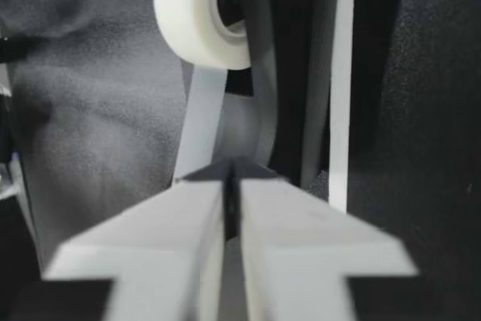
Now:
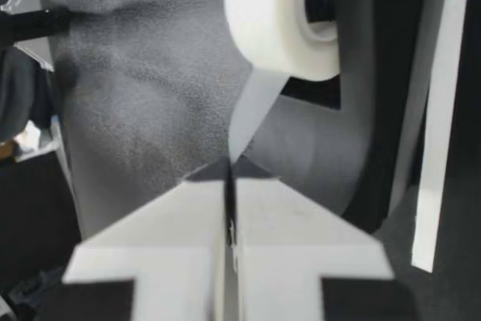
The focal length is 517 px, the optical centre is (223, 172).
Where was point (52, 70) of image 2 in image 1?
[10, 95]
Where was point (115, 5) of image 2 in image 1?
[69, 29]
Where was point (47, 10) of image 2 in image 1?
[5, 38]
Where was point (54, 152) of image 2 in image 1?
[15, 197]
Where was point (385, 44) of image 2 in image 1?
[284, 37]
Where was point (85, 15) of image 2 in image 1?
[41, 40]
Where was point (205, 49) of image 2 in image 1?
[148, 63]
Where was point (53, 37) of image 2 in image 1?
[11, 63]
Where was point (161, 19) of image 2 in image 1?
[110, 38]
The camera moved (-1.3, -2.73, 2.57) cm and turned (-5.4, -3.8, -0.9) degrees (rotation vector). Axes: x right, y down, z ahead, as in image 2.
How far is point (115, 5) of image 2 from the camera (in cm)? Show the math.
In image 1: (69, 29)
Lens distortion: small
Without the rotation = (69, 29) rotated by (5.4, 3.8, 0.9) degrees = (104, -24)
Disparity in y = -24 - 5 = -29 px
Pixels from centre = -24 - 172 = -196 px
Depth = (focal length * move down - pixels from centre * move ahead) / disparity = (517 * (-2.73) - (-196) * 2.57) / (-29) = (-1411.41 - (-503.72)) / (-29) = -907.69 / (-29) = 31.3 cm
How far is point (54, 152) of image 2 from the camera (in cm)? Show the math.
In image 1: (15, 197)
Lens distortion: small
Without the rotation = (15, 197) rotated by (5.4, 3.8, 0.9) degrees = (54, 145)
Disparity in y = 145 - 152 = -7 px, too small to triangulate
Depth by eye: about 177.9 cm
